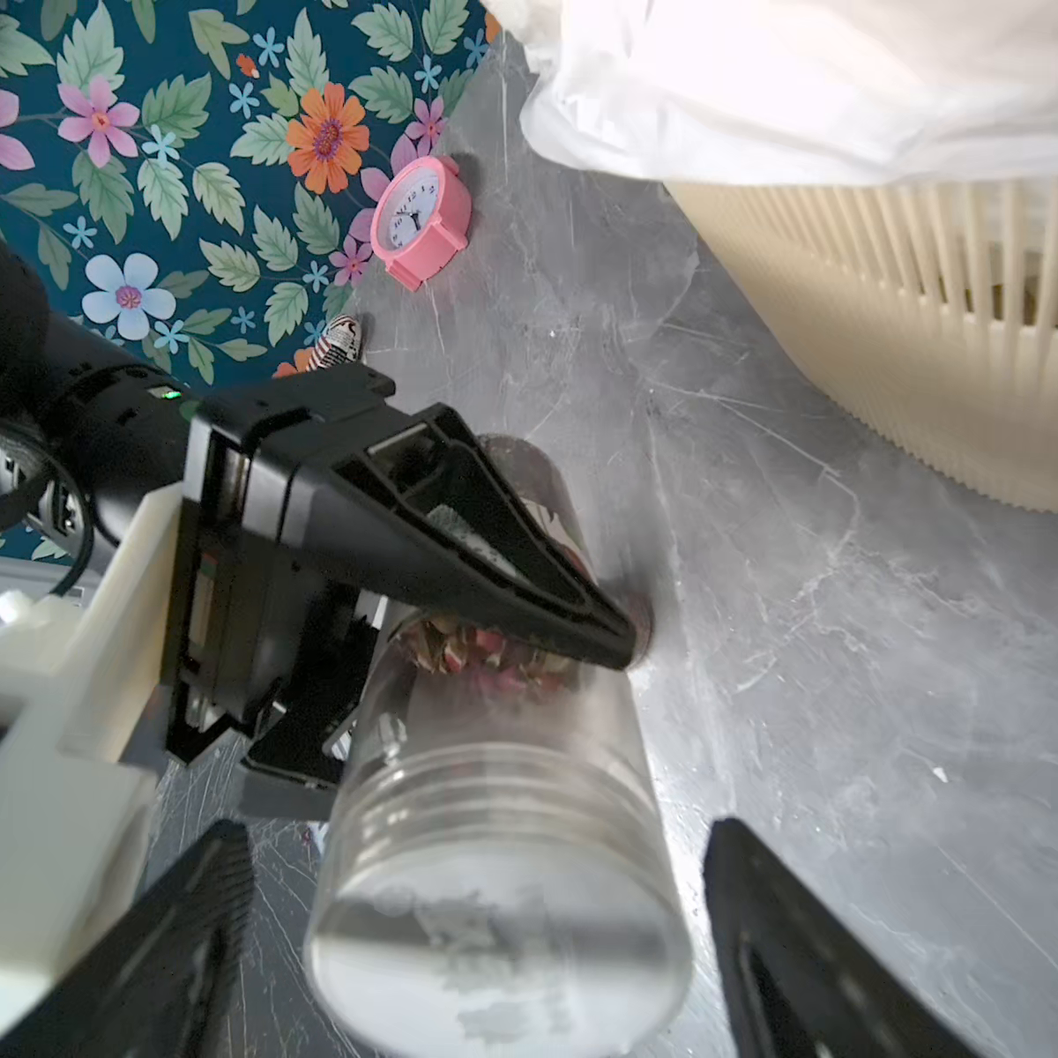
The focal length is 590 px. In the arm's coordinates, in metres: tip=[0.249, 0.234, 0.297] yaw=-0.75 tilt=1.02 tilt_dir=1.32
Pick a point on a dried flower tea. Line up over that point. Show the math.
Dried flower tea: at (464, 651)
Where the gripper would land: (461, 853)
Offset right in the image ≈ -0.016 m
Offset up in the image ≈ 0.035 m
Image right, in the arm's axes = (cos(yaw), sin(yaw)) = (cos(-0.75), sin(-0.75)) = (0.732, -0.682)
Image up, in the arm's axes = (-sin(yaw), cos(yaw)) = (0.682, 0.732)
Move = offset right · image right + offset up · image up = -0.016 · (0.732, -0.682) + 0.035 · (0.682, 0.732) = (0.012, 0.037) m
Target = tip + move = (0.249, 0.234) + (0.012, 0.037) = (0.261, 0.271) m
Distance to move = √(0.012² + 0.037²) = 0.039 m
Lined up already (within 0.02 m)? 0.039 ≥ 0.02, so no
